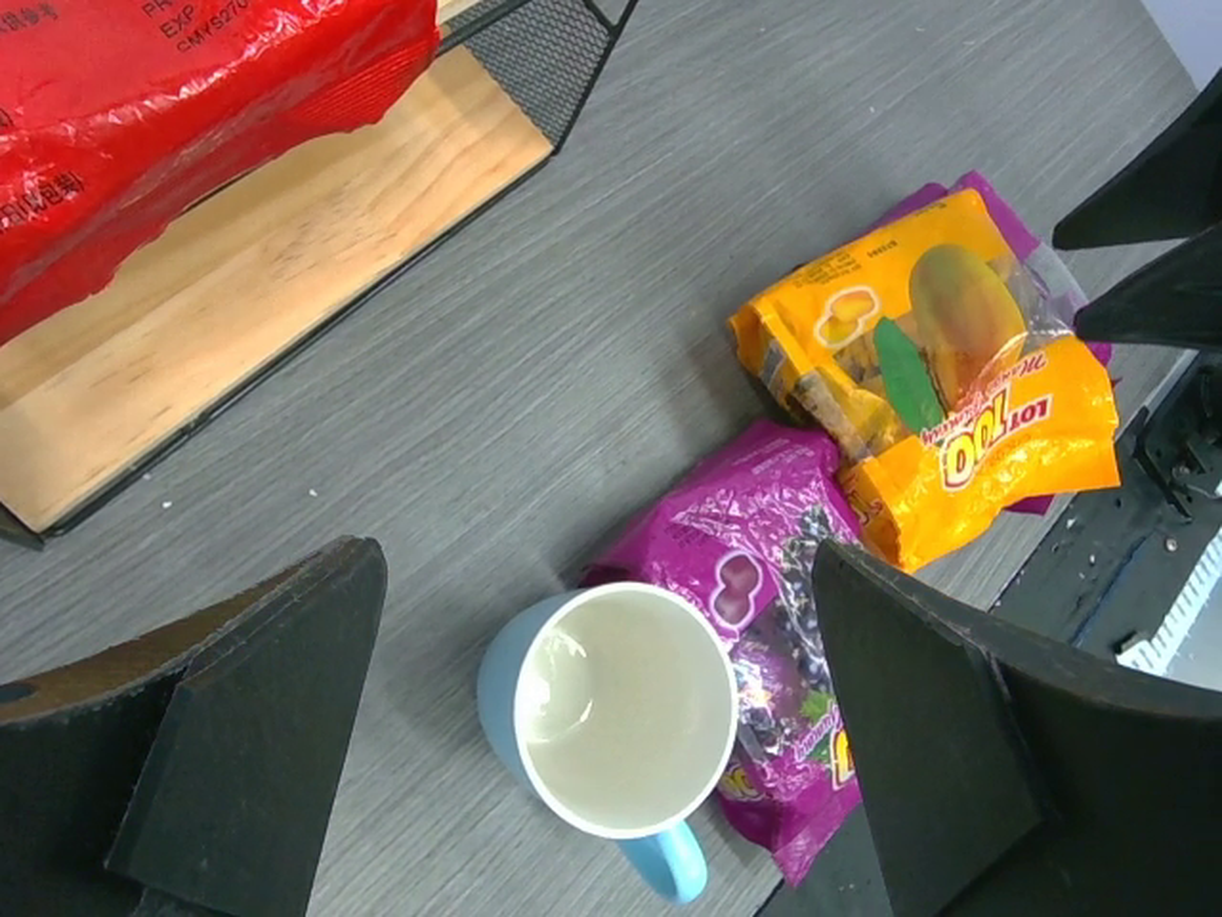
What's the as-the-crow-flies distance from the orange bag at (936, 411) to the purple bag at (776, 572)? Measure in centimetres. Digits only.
10.4
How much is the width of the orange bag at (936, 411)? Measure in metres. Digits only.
0.120
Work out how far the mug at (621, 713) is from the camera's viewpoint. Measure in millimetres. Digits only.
314
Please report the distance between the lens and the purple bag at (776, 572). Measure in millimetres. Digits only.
327
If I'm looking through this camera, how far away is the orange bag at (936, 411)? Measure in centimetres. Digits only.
33.9
